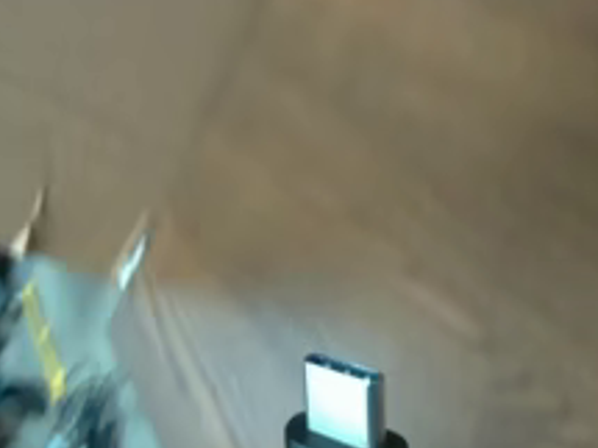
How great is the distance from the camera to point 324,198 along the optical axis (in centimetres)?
68.5

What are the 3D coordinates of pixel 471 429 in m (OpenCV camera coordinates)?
(0.096, 0.115, 0.489)

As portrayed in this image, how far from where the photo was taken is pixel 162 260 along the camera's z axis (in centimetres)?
87.9

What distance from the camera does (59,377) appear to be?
12.281ft

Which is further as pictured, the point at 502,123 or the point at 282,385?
the point at 282,385

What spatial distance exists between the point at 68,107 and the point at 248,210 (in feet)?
0.633

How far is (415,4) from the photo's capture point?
0.670 m

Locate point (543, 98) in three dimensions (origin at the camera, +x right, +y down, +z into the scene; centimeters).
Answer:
(14.4, -7.3, 53.2)

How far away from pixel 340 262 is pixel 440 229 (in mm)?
97

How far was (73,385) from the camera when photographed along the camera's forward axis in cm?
359.9

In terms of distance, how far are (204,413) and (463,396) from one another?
286mm

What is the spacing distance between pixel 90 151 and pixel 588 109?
0.502 metres

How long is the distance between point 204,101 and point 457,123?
13.84 inches

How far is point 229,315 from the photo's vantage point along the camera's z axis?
29.21 inches

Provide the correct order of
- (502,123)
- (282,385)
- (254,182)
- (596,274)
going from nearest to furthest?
(596,274) → (502,123) → (282,385) → (254,182)

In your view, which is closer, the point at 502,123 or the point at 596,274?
the point at 596,274

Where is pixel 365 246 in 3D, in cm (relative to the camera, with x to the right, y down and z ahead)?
(4.7, 1.6, 62.4)

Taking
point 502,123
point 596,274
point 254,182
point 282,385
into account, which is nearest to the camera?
point 596,274

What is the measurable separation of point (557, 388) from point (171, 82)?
1.702 feet

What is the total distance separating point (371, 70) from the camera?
688 mm

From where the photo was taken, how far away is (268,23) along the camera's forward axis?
85.2 cm

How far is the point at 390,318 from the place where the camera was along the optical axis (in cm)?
57.7
